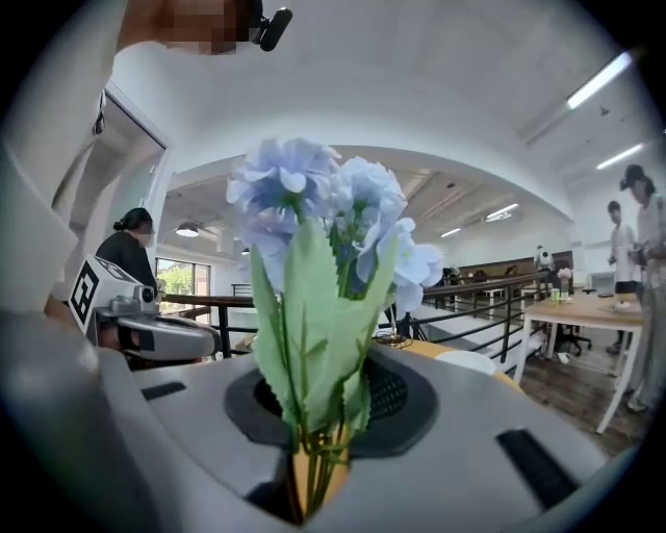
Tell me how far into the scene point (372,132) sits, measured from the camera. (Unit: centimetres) 107.8 cm.
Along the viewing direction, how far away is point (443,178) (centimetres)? 300.7 cm.
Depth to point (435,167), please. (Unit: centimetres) 120.1 cm.
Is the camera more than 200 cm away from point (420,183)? Yes.
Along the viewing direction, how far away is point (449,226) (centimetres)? 518.4 cm.
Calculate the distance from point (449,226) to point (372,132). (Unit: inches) 230.2 in.
